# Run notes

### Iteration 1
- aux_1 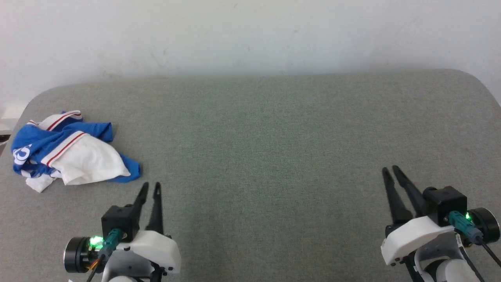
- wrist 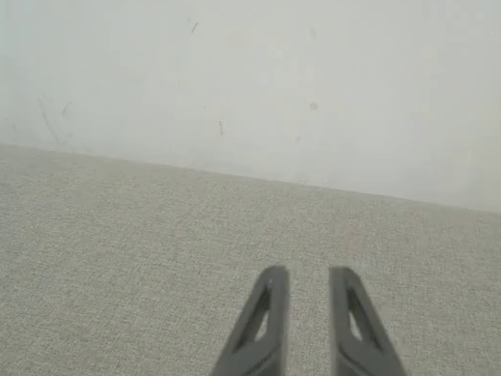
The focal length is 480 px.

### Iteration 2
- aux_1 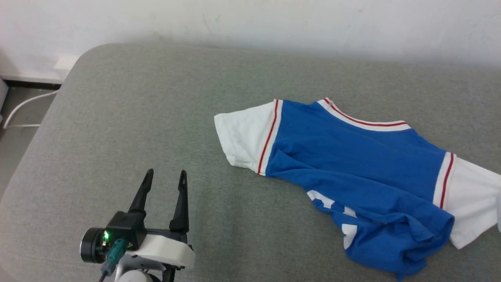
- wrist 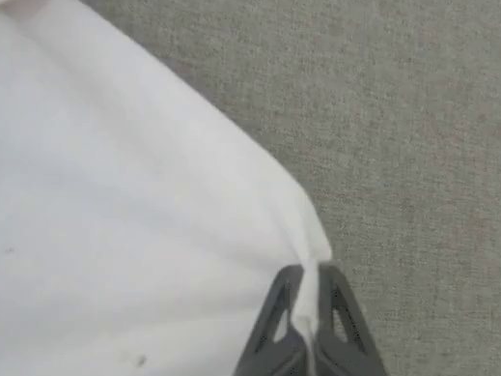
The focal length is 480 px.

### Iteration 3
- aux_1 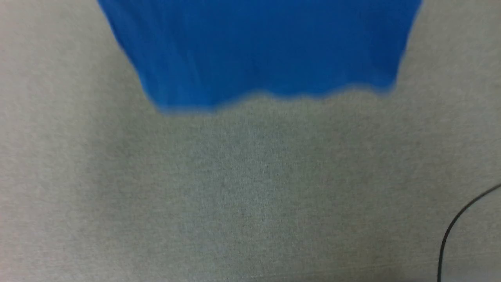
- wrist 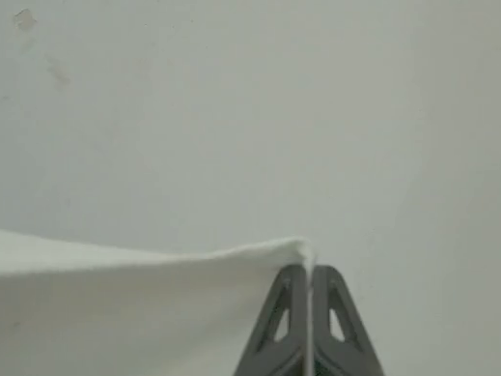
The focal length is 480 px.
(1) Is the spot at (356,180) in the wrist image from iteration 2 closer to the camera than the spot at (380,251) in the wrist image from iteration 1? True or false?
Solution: true
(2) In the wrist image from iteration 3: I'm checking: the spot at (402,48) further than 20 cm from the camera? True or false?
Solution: true
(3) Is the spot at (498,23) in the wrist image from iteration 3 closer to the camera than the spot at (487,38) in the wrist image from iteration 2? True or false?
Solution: false
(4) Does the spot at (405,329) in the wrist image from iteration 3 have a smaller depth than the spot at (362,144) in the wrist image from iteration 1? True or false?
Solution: true
